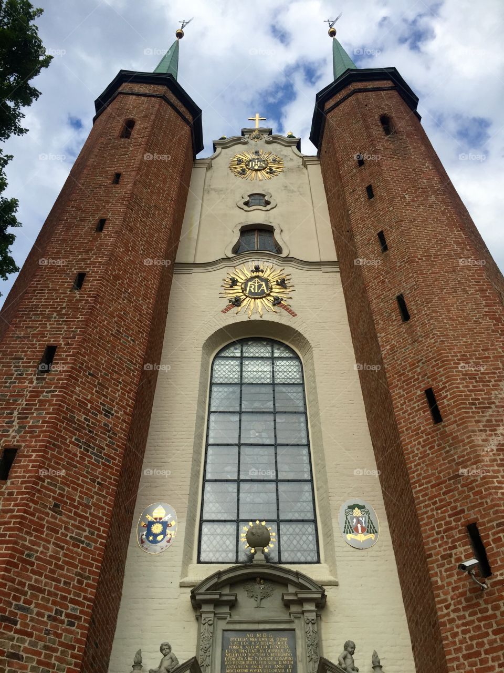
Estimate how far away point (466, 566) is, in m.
7.16
